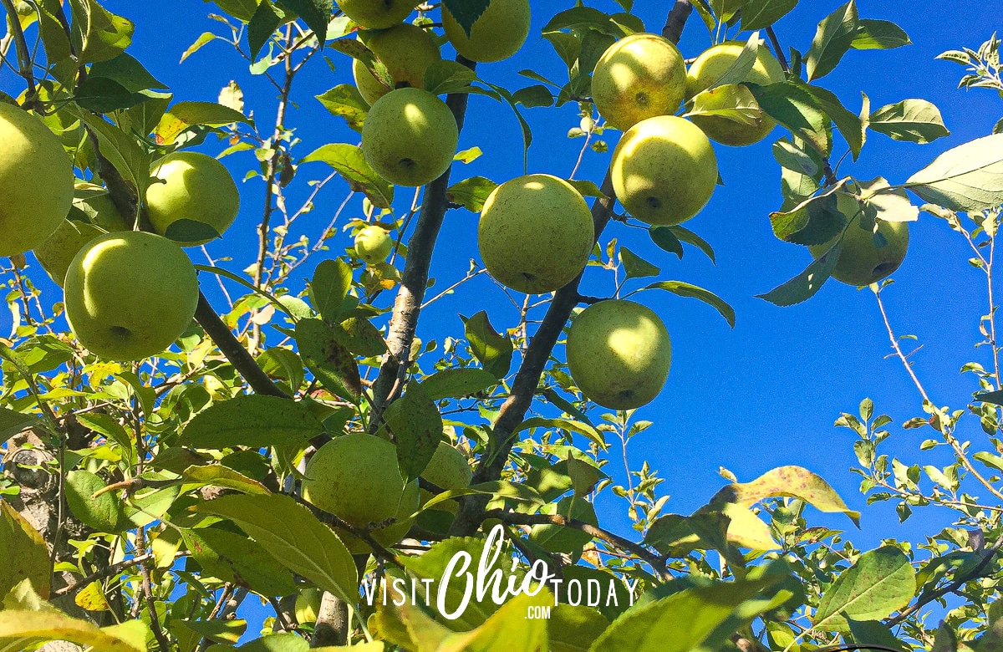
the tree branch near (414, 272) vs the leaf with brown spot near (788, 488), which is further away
tree branch
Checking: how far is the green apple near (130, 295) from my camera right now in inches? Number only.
18.2
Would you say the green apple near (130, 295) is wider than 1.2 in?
Yes.
